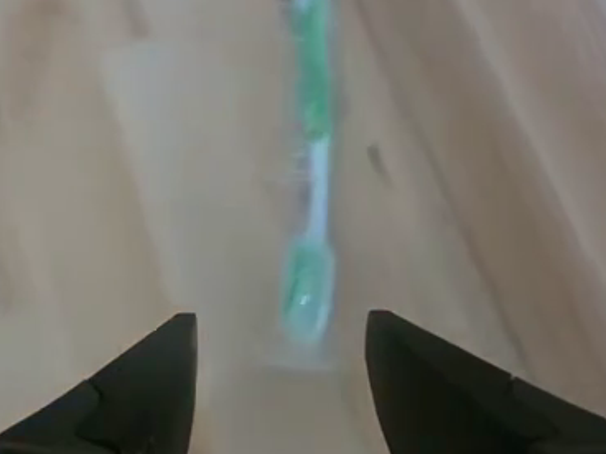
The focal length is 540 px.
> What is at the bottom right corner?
It is a black gripper finger.
> Report the depth value at the green-and-white toothbrush at <308, 288>.
6.8 in
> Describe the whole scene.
A pale wooden surface with visible grain fills the view. A slim green and white object, apparently in clear packaging, lies on it from the top edge down past the middle. Two dark gripper fingers reach in from the bottom corners, and the image is blurry.
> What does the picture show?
A blurry, slim green and white object that looks like a toothbrush lies on a wooden surface, between two black gripper fingers.
> how far away is point <374, 285> from the camera in this shot
6.8 in
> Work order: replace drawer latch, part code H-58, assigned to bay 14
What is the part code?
H-58
